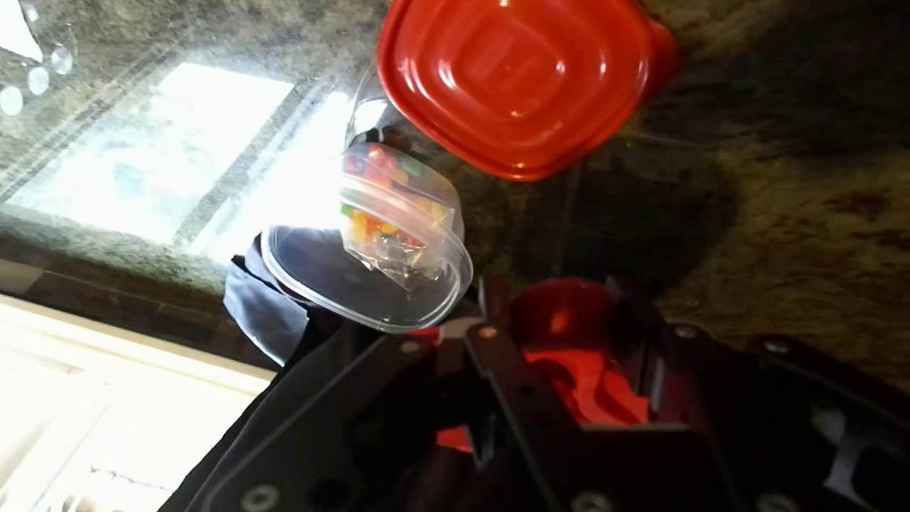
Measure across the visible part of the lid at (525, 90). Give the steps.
True size: about 16.9 cm
Edge pixels: (385, 90), (645, 90)
Size in the image = 645 - 385 = 260 px
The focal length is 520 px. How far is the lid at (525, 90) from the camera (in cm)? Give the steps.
Depth = focal length * true size / size in the image = 520 * 16.9 / 260 = 33.8 cm
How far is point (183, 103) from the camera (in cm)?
45.2
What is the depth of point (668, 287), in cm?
45.6
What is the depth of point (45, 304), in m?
0.942
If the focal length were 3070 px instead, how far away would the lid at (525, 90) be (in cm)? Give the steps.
Depth = focal length * true size / size in the image = 3070 * 16.9 / 260 = 199.5 cm
